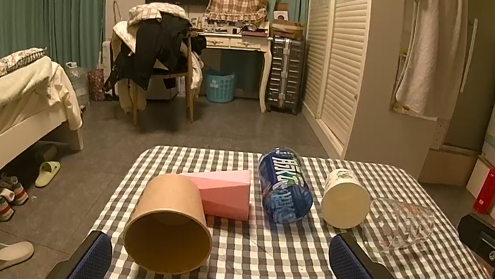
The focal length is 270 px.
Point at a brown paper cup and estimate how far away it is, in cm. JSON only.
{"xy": [165, 233], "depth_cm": 30.0}
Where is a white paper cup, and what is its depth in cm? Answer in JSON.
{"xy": [345, 205], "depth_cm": 32.2}
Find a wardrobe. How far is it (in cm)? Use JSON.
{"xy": [338, 10], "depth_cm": 157.2}
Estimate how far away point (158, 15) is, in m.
1.44
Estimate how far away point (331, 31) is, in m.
1.70
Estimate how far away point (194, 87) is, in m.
1.88
